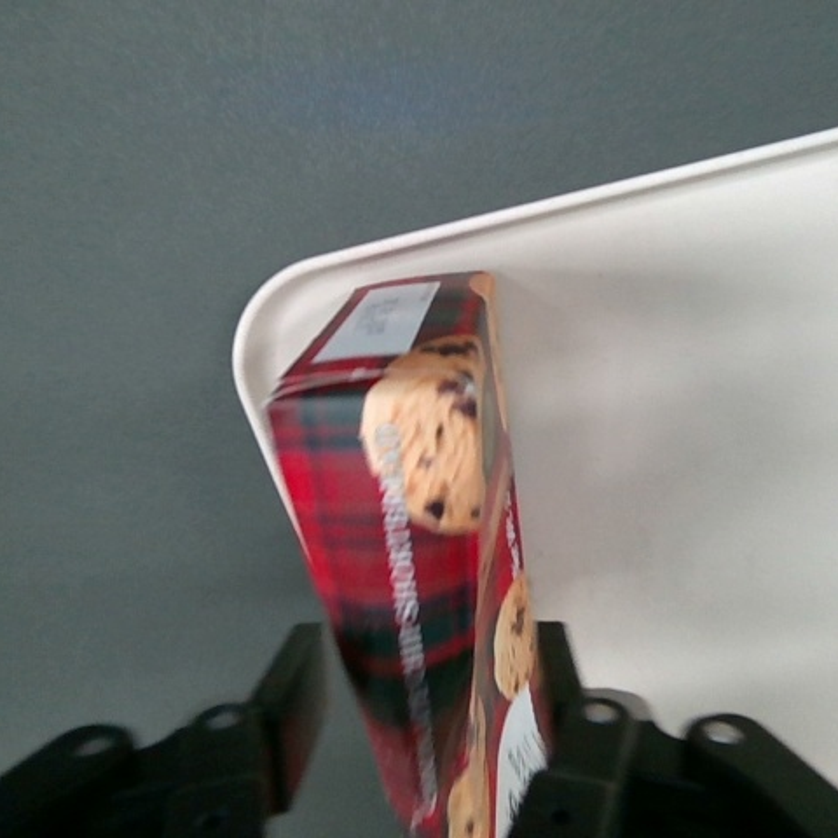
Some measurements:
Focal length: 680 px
1. How much reach is still needed along the approach axis to get level with the tray at (748, 437)? Give it in metres.
0.050 m
2. Identify whether the end effector should move up or down in the wrist image to point at the red cookie box at (416, 524).
up
3. What's the left-right and up-down distance between where the gripper is pointing and the tray at (748, 437)? Give it in metres.
0.096 m to the right, 0.042 m up
